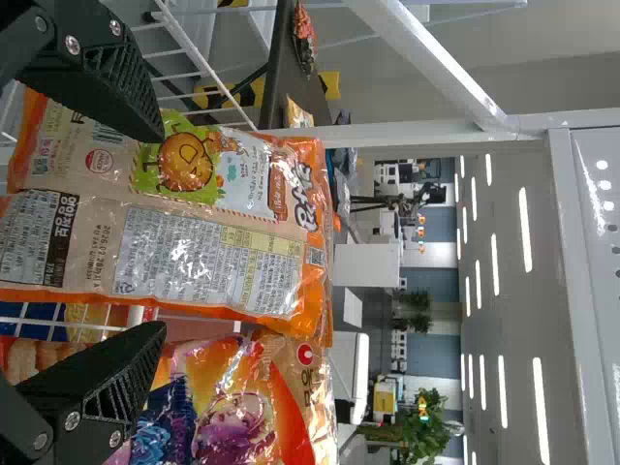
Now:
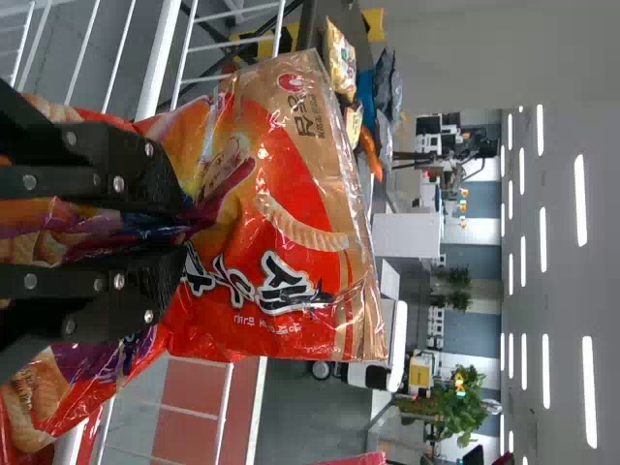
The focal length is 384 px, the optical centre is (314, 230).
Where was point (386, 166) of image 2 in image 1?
[344, 217]
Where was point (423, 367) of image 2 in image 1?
[387, 393]
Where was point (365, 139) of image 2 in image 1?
hidden
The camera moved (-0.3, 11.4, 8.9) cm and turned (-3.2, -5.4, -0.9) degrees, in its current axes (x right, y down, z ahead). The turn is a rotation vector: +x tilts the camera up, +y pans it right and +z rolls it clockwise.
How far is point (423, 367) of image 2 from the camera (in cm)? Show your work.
In image 1: (387, 393)
Lens distortion: small
With the camera's turn undone = (387, 393) rotated by (3.2, 5.4, 0.9) degrees = (421, 373)
Shift in y = 373 − 367 = 6 px, too small to triangulate
Estimated depth ≈ 578.7 cm
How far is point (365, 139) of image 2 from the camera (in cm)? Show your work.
In image 1: hidden, so can't triangulate
Estimated depth ≈ 136.1 cm
